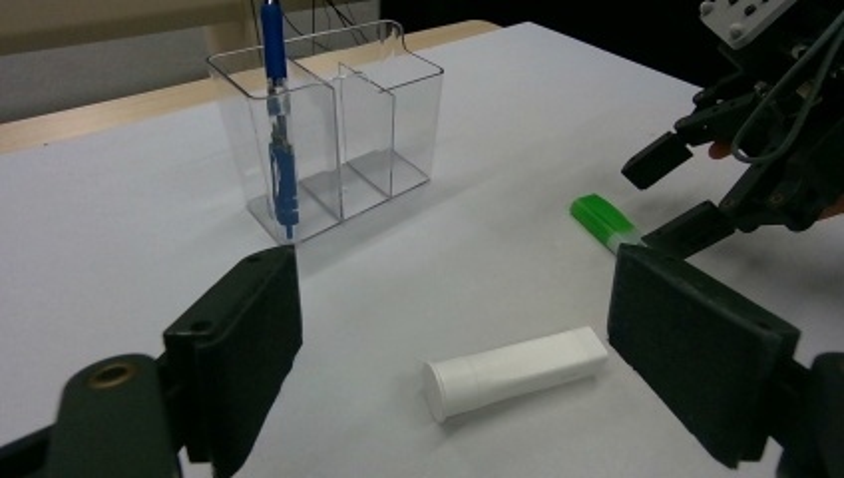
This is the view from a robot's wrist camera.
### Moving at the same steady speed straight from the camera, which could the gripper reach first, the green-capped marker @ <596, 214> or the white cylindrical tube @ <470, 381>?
the white cylindrical tube

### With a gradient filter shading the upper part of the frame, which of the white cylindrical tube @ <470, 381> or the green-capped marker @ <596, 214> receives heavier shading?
the green-capped marker

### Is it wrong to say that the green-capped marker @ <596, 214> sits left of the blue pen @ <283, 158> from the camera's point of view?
yes

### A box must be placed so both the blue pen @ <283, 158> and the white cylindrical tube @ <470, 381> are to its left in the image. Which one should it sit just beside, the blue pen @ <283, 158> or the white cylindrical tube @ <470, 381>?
the white cylindrical tube

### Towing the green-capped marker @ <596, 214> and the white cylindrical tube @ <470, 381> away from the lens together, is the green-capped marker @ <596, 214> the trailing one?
no

